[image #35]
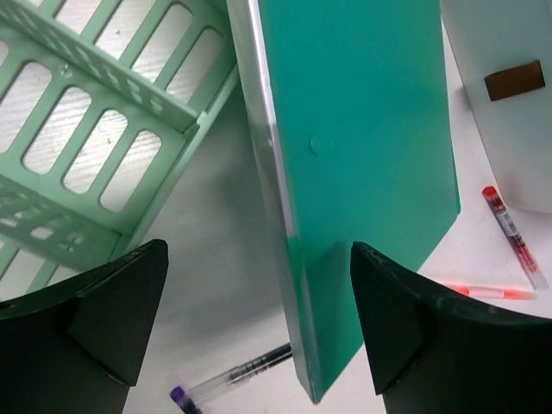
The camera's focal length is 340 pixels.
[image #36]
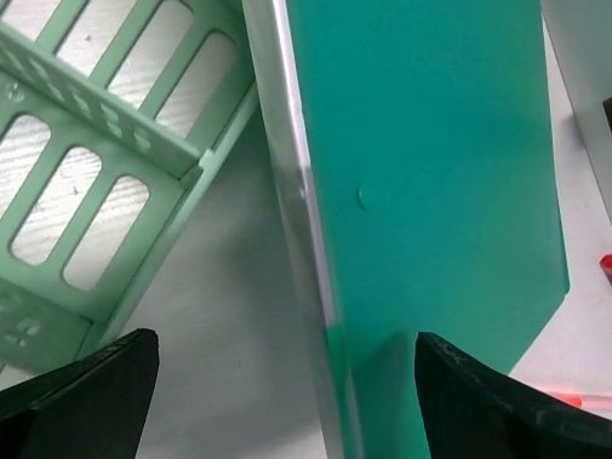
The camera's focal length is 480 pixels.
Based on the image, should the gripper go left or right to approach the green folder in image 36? right
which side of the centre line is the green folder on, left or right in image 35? right
